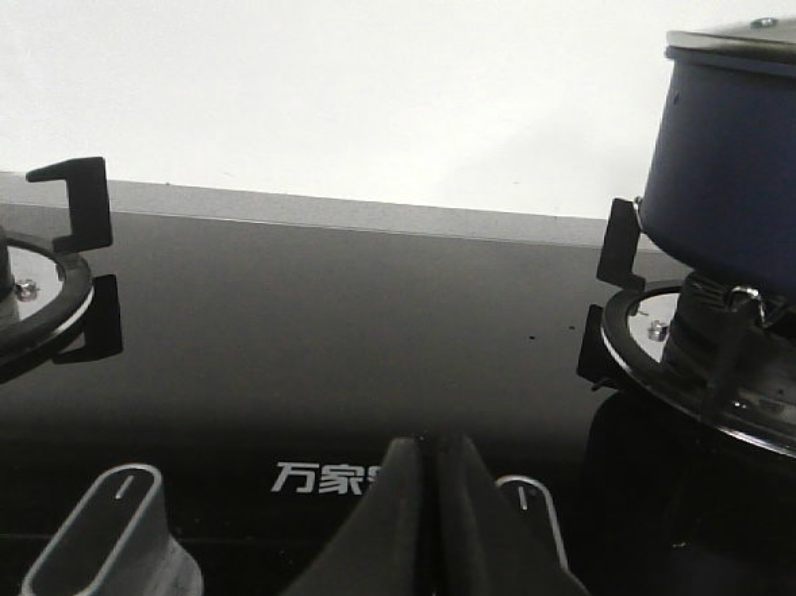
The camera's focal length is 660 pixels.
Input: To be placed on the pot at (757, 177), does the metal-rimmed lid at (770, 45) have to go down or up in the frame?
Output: down
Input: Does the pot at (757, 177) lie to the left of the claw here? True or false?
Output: false
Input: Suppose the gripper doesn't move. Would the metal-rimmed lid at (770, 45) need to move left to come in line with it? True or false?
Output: true
